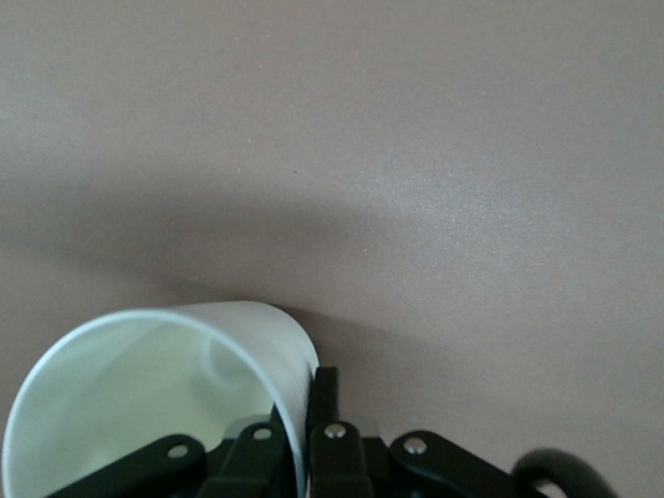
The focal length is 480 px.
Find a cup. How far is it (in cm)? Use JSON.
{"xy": [137, 376], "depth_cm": 15.5}
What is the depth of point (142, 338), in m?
0.154
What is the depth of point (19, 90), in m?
0.194
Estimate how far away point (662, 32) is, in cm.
19.3
